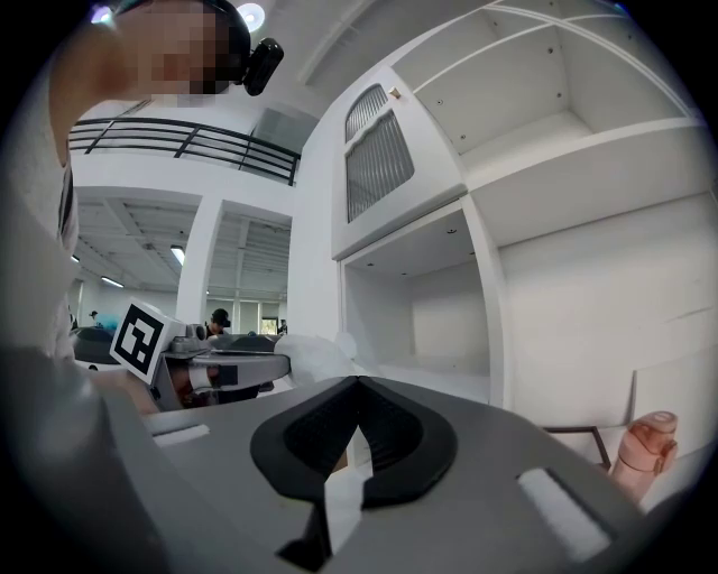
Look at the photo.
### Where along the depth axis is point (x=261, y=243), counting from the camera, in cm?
around 245.6 cm

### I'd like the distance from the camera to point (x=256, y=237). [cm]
around 224.6 cm

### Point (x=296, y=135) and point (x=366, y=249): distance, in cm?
around 392.2 cm

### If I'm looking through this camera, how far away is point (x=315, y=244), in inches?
around 46.3 in

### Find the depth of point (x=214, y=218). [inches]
around 49.1 in

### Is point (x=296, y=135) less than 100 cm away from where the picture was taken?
no

